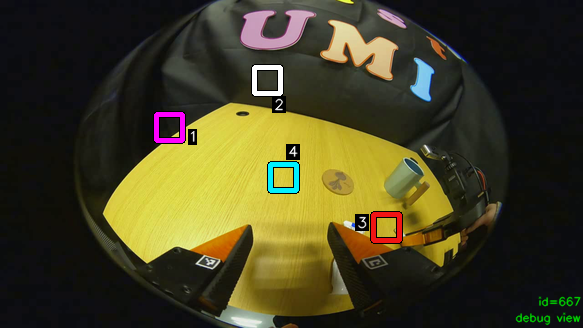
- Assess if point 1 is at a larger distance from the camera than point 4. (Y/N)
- Y.
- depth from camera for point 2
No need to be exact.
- Point 2 sits about 52 centimetres away.
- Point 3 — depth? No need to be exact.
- Roughly 26 centimetres.
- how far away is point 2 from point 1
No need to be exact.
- My estimate is 58 centimetres.
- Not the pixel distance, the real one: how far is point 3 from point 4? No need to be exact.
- Around 28 centimetres, point to point.
